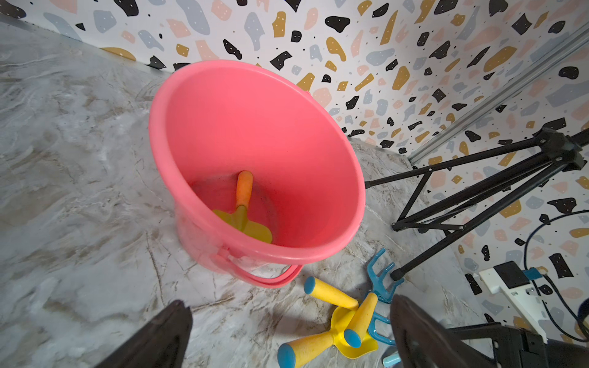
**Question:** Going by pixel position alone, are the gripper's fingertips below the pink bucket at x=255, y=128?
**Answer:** yes

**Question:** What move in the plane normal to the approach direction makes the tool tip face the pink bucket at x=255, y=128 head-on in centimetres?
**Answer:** left by 5.0 cm and up by 3.2 cm

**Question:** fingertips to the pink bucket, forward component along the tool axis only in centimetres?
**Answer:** 23.2 cm

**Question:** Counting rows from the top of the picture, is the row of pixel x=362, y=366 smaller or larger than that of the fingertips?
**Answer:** larger

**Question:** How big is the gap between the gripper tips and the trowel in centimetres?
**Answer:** 17.1 cm

